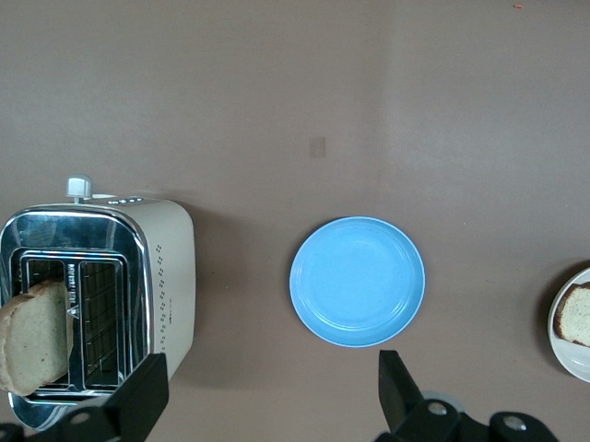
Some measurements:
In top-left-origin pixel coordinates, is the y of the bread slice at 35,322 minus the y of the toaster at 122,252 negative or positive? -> positive
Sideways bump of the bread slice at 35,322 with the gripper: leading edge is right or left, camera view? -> left
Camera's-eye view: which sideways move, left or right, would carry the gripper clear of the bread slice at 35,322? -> right
